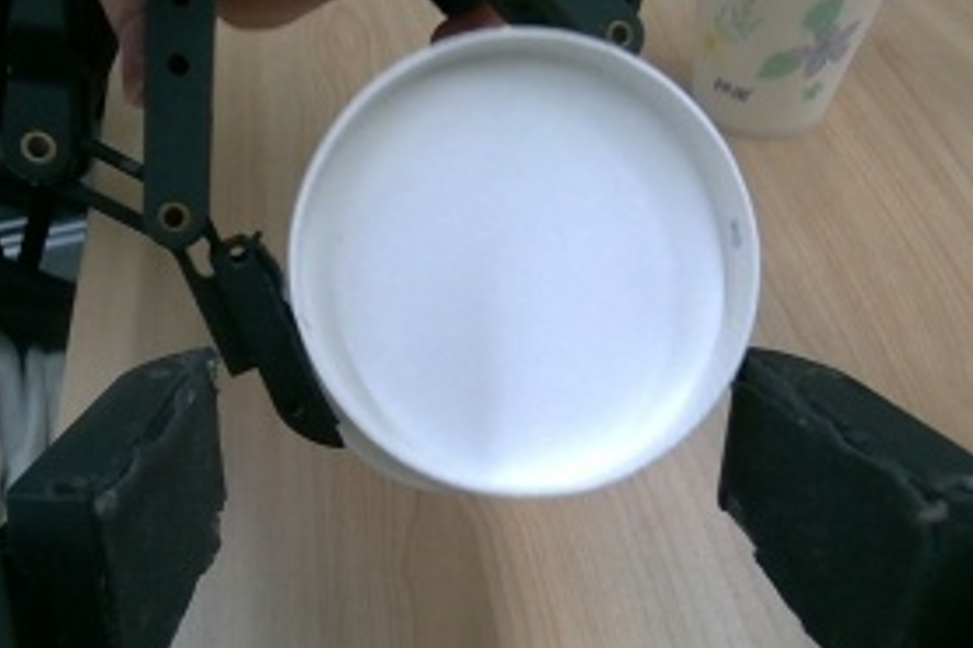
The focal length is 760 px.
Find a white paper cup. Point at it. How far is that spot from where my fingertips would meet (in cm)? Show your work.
Where the fingertips would meet: at (470, 415), depth: about 11.2 cm
White paper cup: at (523, 236), depth: about 11.1 cm
Forward = object depth - fingertip depth = 11.1 - 11.2 = -0.1 cm
Right of the fingertips: about 0.8 cm
Down from the fingertips: about -2.6 cm
Total distance = sqrt(forward^2 + right^2 + down^2) = sqrt((-0.1)^2 + 0.8^2 + (-2.6)^2) = 2.7 cm
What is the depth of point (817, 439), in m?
0.079
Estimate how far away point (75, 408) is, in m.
0.268
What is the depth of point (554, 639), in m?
0.202
